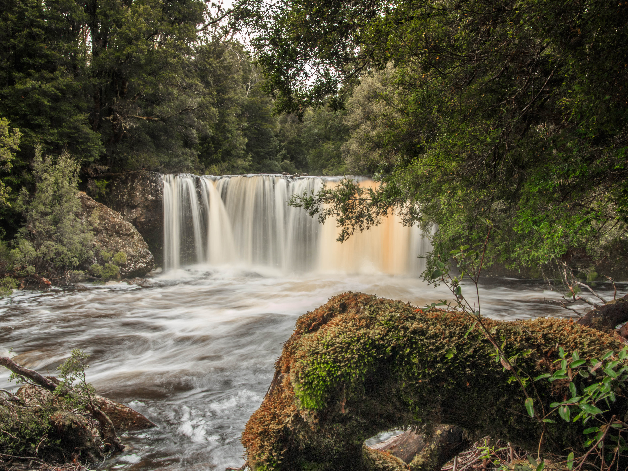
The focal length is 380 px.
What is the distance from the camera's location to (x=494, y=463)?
2469 millimetres

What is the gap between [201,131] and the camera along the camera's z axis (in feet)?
63.2

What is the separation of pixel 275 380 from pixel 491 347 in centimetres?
163

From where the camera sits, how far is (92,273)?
43.5 ft

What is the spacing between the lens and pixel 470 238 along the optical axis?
5638mm

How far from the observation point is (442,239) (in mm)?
5515

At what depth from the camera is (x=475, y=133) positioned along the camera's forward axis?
13.6ft

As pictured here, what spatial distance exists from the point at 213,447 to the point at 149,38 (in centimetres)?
1609

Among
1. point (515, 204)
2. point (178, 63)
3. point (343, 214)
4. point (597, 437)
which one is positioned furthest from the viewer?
point (178, 63)

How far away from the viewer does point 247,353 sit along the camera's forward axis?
7152mm

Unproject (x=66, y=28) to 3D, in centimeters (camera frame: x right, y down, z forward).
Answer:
(-928, -776, 1386)

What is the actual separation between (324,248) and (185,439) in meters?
13.9

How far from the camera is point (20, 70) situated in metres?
13.6

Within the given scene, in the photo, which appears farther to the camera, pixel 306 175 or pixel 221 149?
pixel 221 149

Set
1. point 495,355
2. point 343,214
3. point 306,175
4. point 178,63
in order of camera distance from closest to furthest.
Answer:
1. point 495,355
2. point 343,214
3. point 178,63
4. point 306,175

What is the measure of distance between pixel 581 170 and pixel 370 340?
2380 millimetres

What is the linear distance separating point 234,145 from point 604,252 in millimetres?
22680

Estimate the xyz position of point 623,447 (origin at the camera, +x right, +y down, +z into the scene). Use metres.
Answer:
(1.44, 0.99, 1.78)

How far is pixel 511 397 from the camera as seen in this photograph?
2257mm

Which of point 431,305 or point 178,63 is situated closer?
point 431,305

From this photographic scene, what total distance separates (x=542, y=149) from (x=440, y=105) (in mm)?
1282

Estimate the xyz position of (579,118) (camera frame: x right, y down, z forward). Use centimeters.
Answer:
(211, -93, 303)
